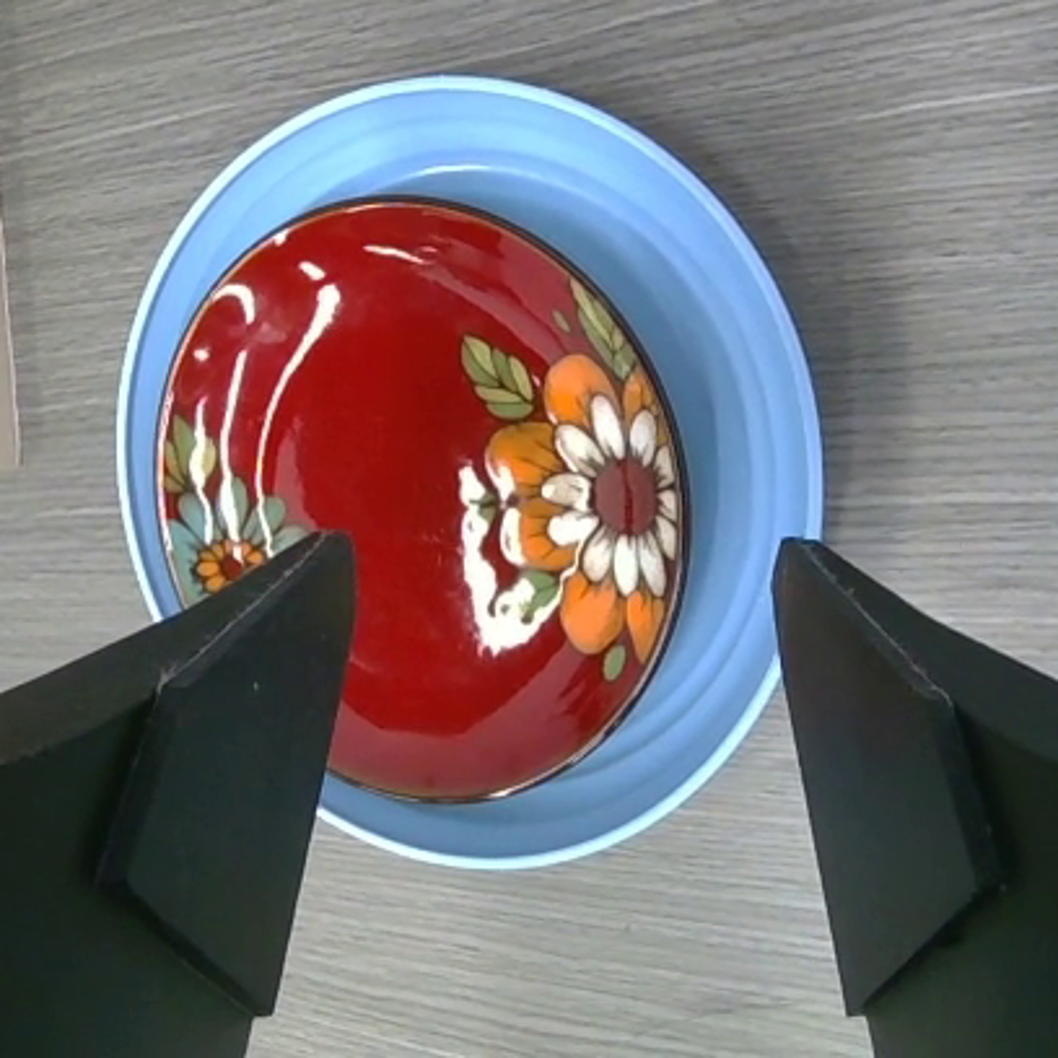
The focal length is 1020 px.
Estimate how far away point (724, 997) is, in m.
0.269
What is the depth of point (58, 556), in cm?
33.9
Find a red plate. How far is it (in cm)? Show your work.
Pixel: (398, 377)
Endpoints: (232, 270), (624, 709)
Size in the image = sqrt((624 - 232)^2 + (709 - 270)^2) = 589 px
Real size ≈ 15.1 cm
Depth = focal length * real size / size in the image = 1020 * 15.1 / 589 = 26.1 cm
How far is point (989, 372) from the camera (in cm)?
22.7
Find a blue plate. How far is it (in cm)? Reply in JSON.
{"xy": [517, 151], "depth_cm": 24.5}
